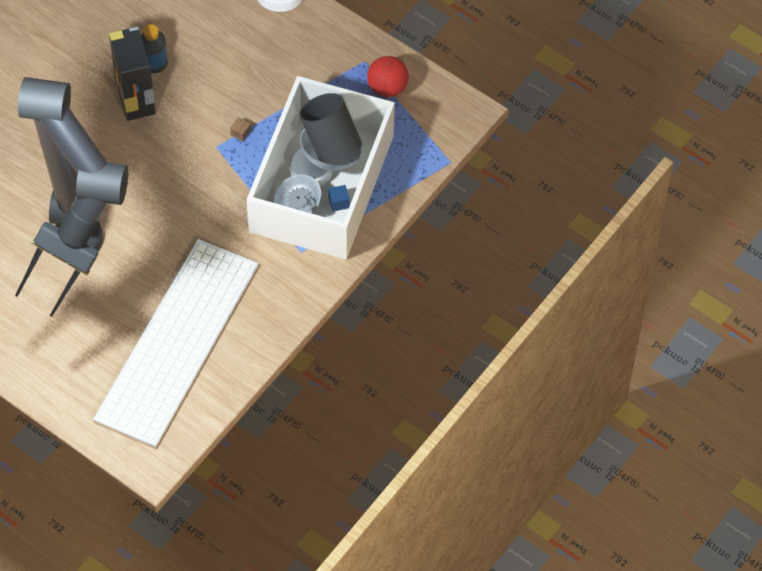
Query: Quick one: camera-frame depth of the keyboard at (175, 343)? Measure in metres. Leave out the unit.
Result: 5.07
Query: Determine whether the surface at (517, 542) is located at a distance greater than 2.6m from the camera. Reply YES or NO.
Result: YES
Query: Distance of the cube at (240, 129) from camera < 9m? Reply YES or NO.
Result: YES
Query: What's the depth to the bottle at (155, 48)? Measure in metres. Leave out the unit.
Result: 5.33
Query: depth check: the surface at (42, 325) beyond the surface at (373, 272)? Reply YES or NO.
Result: NO
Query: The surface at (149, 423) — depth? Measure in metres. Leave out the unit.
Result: 4.99
